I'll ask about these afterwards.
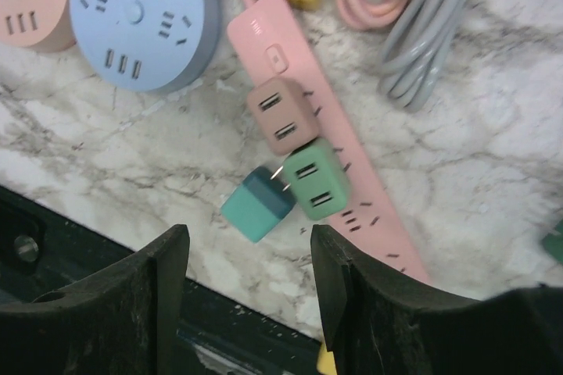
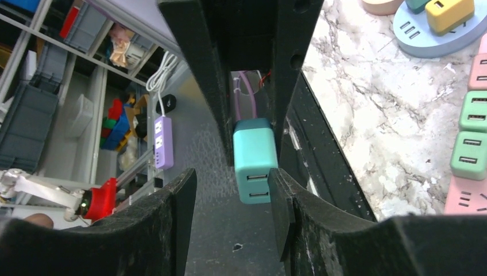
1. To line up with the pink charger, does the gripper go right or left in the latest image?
right
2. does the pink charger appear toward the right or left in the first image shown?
left
